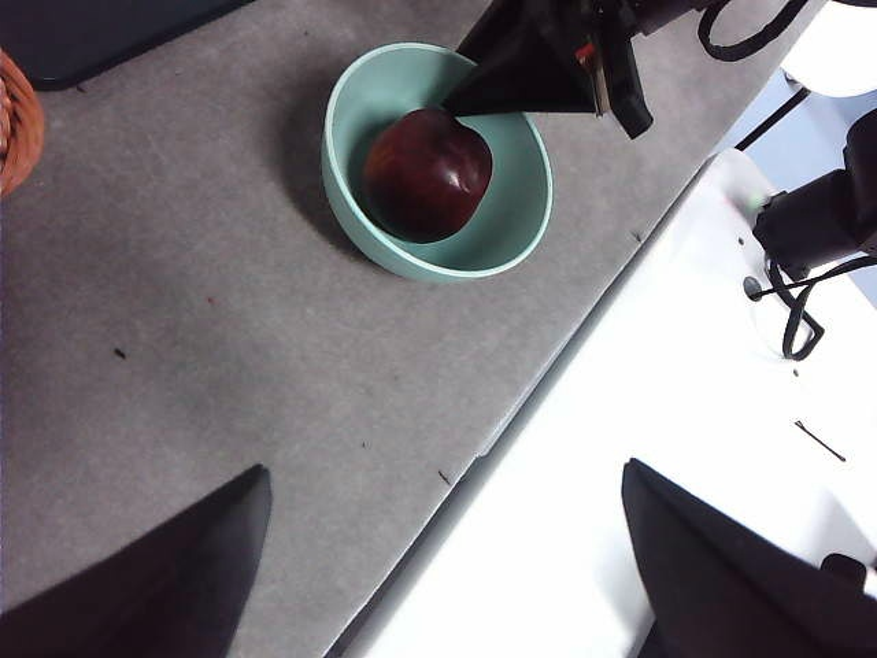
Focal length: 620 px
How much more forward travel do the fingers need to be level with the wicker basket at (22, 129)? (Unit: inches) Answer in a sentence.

The approach depth from the fingertips to the wicker basket is about 4.4 inches.

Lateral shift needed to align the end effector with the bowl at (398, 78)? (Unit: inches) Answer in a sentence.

The left/right gap between the gripper fingers and the bowl at (398, 78) measures 1.1 inches left.

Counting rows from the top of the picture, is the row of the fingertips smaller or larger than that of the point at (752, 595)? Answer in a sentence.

The row number is smaller for the fingertips.

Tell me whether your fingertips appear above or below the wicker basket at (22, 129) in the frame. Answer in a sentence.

The fingertips appear below the wicker basket at (22, 129) in the frame.

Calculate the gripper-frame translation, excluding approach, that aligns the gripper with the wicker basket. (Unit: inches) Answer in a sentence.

In the plane normal to the approach direction, the tool must move to align with the wicker basket by 5.6 inches left and 2.4 inches up.

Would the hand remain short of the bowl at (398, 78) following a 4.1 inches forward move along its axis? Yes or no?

Yes

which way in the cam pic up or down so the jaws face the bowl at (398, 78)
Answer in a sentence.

In this camera frame, the fingers aim at the bowl at (398, 78) once they move up.

